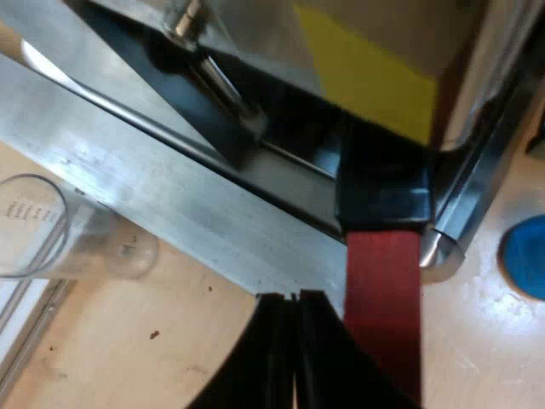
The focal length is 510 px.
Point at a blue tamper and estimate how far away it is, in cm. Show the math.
Position in the image: (526, 266)
Edges: (521, 221), (521, 291)
Span in pixels = 291 - 221 = 70 px
Real span: about 4.1 cm
Distance from the camera = focal length * real span / span in pixels = 510 * 4.1 / 70 = 29.9 cm
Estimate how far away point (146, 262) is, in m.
0.337
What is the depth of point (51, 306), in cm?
35.1
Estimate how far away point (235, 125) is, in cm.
26.5
